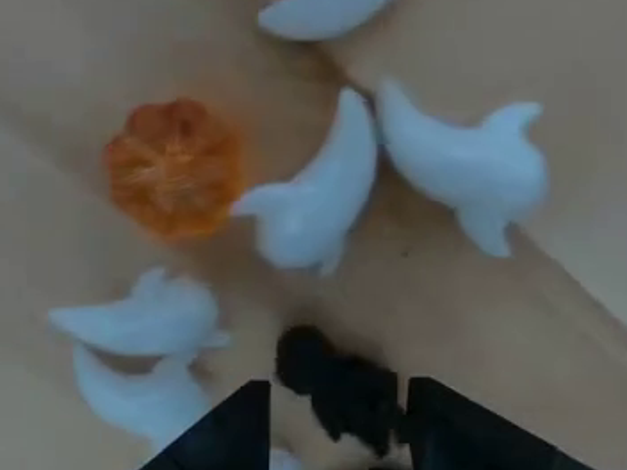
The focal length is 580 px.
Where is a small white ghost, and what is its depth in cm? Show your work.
Position in the image: (474, 168)
Edge pixels: (392, 160), (547, 184)
Span in the image = √((547 - 392)² + (184 - 160)²) = 157 px
Physical span ≈ 2.5 cm
Distance = focal length · physical span / span in the image = 580 · 2.5 / 157 = 9.2 cm
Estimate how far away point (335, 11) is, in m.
0.084
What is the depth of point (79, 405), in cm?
12.4
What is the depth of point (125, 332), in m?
0.108
